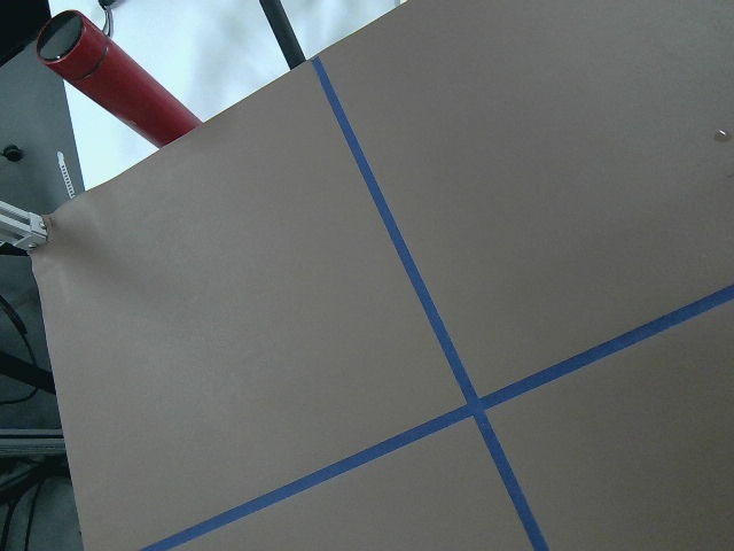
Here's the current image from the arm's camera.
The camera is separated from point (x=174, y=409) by 20.4 in.
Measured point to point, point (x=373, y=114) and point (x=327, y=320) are 8.4 in apart.
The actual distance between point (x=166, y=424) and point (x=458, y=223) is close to 13.2 in.
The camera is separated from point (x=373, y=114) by 21.0 in.
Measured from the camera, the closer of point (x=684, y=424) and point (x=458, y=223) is point (x=684, y=424).
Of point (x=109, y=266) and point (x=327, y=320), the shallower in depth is point (x=327, y=320).
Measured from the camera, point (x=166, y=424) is 20.3 in away.
